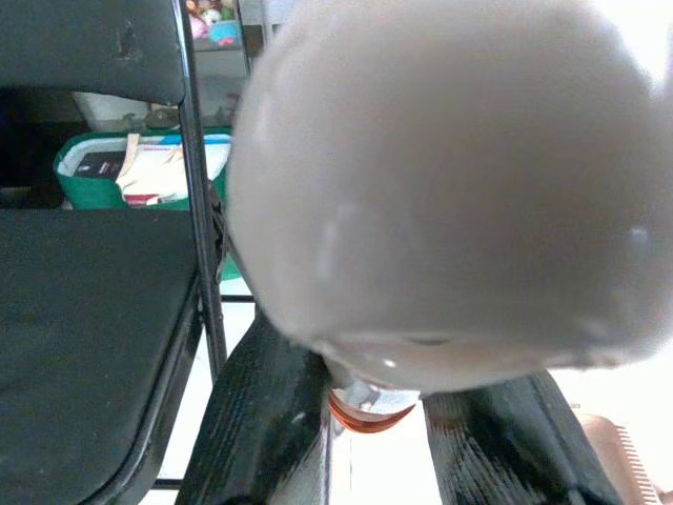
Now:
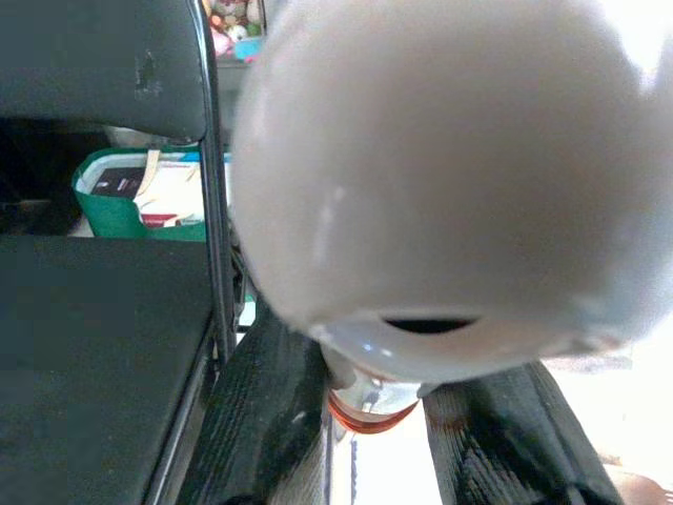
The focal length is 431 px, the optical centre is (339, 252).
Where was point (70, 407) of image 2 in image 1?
[67, 354]
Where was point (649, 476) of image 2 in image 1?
[605, 416]
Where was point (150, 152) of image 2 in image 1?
[130, 135]
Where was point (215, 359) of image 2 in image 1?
[200, 311]
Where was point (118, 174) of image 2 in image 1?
[99, 158]
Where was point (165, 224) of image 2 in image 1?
[147, 203]
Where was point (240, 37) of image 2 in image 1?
[214, 20]
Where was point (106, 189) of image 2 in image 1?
[88, 173]
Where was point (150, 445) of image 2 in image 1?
[143, 383]
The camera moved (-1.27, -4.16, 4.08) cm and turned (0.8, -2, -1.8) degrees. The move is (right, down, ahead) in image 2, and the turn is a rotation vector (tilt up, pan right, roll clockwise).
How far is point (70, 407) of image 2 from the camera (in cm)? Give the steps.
Same point in image 1: (67, 354)
Lens distortion: small
Without the rotation = (67, 354) rotated by (-0.8, 2, 1.8) degrees = (84, 350)
Disparity in y = 350 - 407 = -57 px
Pixels from centre = 350 - 252 = 98 px
Depth = (focal length · move down - pixels from centre · move ahead) / disparity = (431 · (-4.16) - 98 · 4.08) / (-57) = (-1792.96 - 399.84) / (-57) = -2192.8 / (-57) = 38.5 cm
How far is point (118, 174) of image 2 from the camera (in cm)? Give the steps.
Same point in image 1: (99, 158)
Lens distortion: small
Without the rotation = (99, 158) rotated by (-0.8, 2, 1.8) degrees = (122, 159)
Disparity in y = 159 - 174 = -15 px
Pixels from centre = 159 - 252 = -93 px
Depth = (focal length · move down - pixels from centre · move ahead) / disparity = (431 · (-4.16) - (-93) · 4.08) / (-15) = (-1792.96 - (-379.44)) / (-15) = -1413.52 / (-15) = 94.2 cm
